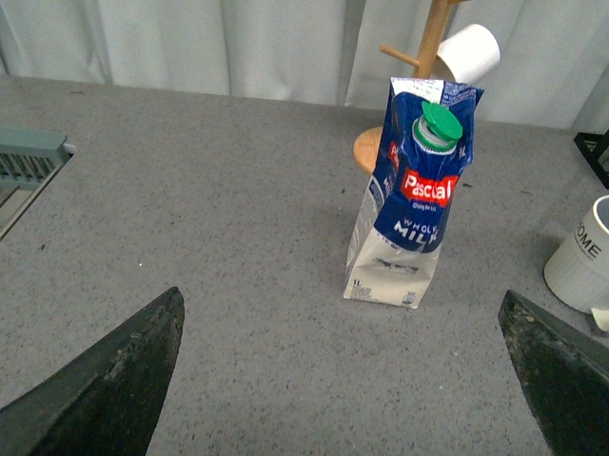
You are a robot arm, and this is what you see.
Input: Say which is more distant from the camera: pixel [391, 199] or pixel [539, 17].
Output: Pixel [539, 17].
Input: Between pixel [581, 101] and pixel [160, 165], what's closest to the camera?
Output: Pixel [160, 165].
Input: Please identify which of pixel [431, 416] and pixel [31, 77] is nearest the camera.
Output: Pixel [431, 416].
Input: Distance of pixel [563, 110] from camera < 100 cm? Return a boolean.
Output: True
